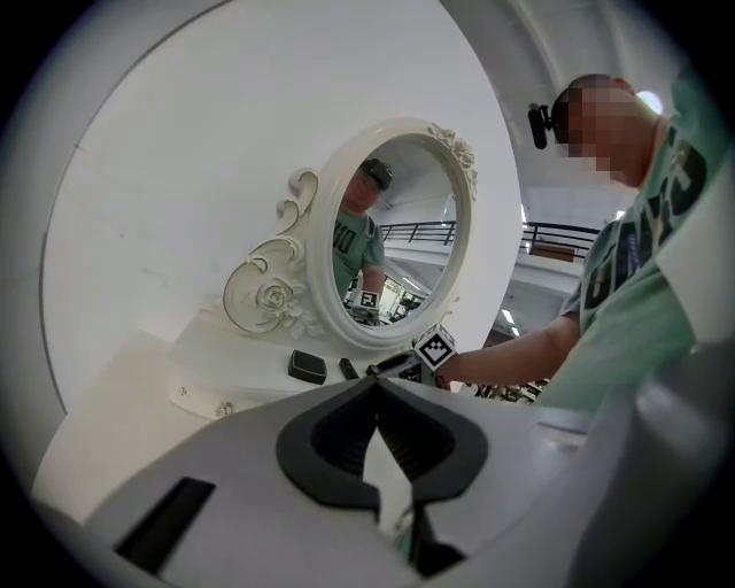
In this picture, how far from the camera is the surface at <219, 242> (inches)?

9.2 in.

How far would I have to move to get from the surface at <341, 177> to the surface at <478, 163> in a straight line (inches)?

24.0 in

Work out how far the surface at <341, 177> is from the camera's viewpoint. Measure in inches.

Depth: 11.2 in.

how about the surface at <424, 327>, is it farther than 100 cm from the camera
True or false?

false

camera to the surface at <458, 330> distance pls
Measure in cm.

Estimated at 70.0 cm.

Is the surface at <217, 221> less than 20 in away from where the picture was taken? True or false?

true

